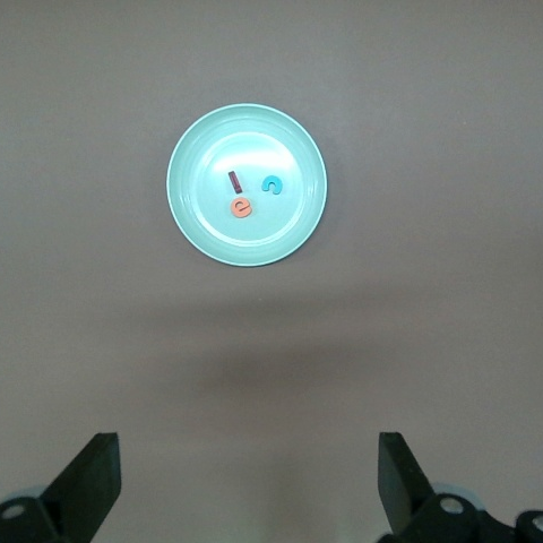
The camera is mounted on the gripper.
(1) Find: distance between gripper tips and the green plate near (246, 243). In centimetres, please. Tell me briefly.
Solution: The straight-line distance between the gripper tips and the green plate near (246, 243) is 41.8 centimetres.
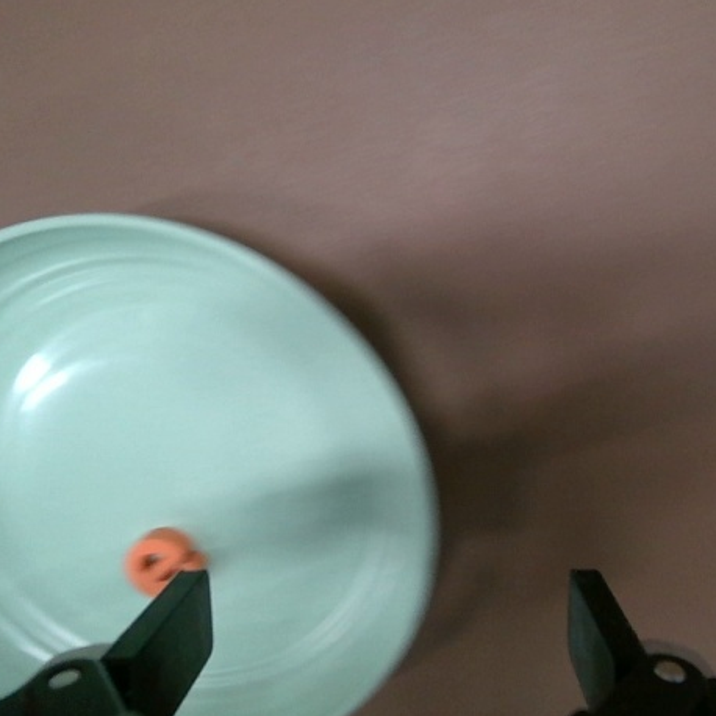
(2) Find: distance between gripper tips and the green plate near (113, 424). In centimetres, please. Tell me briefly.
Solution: The straight-line distance between the gripper tips and the green plate near (113, 424) is 11.8 centimetres.
